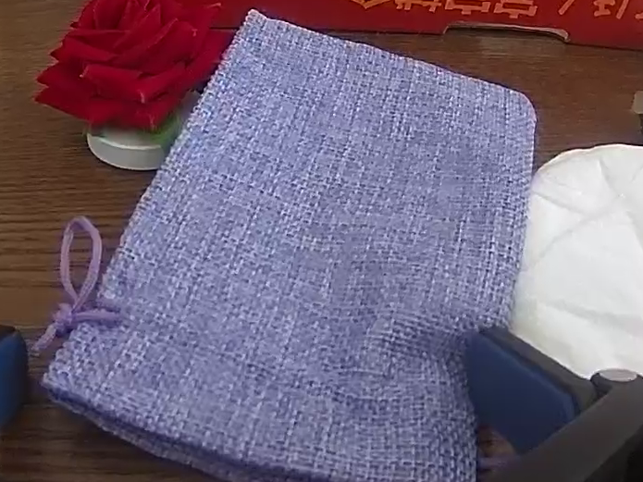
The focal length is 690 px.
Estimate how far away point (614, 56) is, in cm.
28.4
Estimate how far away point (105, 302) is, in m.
0.148
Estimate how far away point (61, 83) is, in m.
0.209
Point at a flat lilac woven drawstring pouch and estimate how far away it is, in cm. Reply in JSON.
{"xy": [301, 246], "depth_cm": 16.7}
